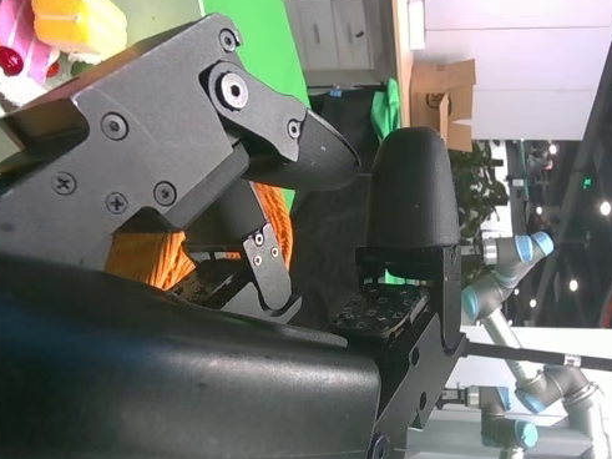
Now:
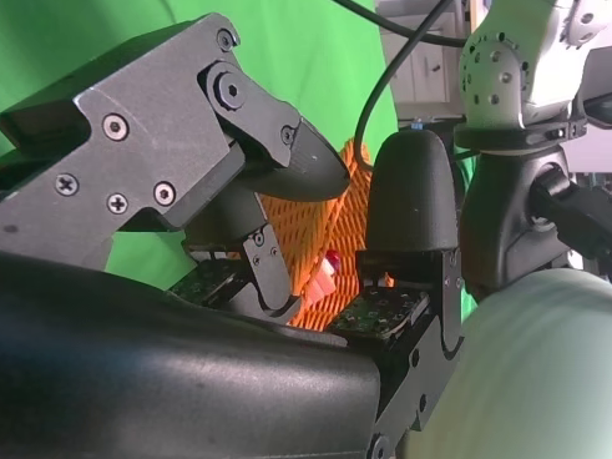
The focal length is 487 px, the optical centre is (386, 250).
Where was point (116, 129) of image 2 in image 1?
moved
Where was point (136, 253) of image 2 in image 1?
hidden
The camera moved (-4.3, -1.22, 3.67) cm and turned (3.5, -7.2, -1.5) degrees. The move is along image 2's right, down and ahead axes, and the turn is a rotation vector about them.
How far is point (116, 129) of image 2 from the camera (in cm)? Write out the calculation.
Match in image 1: it moved, so can't triangulate
Depth by eye ≈ 8.6 cm
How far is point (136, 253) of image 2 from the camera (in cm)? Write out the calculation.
Match in image 1: hidden, so can't triangulate
Depth by eye ≈ 26.2 cm
